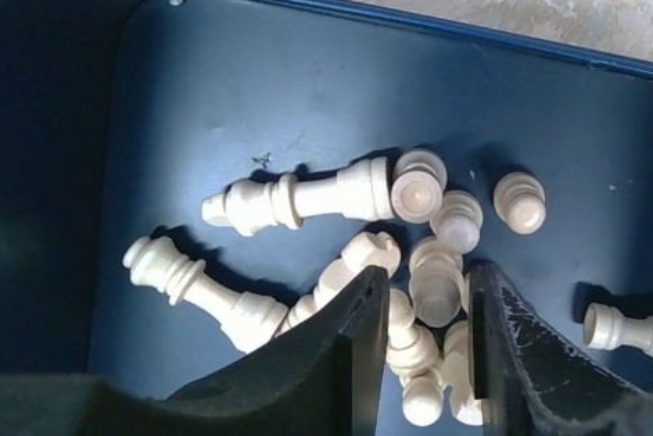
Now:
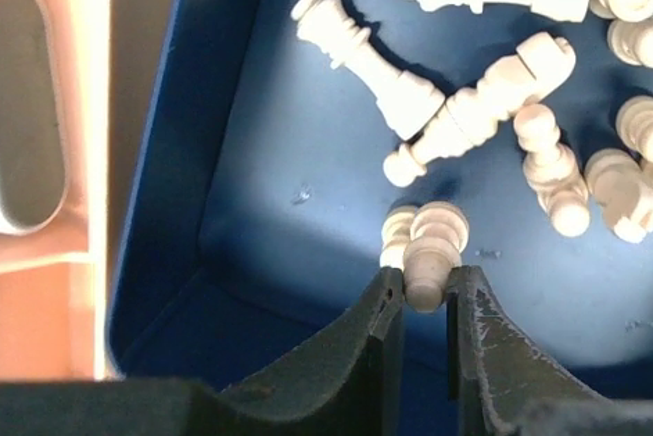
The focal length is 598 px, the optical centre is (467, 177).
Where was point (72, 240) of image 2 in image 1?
out of view
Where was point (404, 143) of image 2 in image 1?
hidden
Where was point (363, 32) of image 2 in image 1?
[197, 265]
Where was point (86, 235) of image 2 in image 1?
out of view
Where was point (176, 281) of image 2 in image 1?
out of view
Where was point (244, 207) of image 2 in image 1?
out of view
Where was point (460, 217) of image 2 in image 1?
hidden
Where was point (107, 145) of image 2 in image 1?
out of view
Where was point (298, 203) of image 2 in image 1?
out of view
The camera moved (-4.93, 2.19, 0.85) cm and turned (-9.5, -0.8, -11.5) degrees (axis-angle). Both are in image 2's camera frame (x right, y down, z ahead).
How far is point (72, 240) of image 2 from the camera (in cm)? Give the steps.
Match in image 1: out of view, so can't triangulate
Depth by eye ≈ 16.1 cm
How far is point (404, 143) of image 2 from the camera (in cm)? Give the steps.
Match in image 1: hidden, so can't triangulate
Depth by eye ≈ 18.1 cm
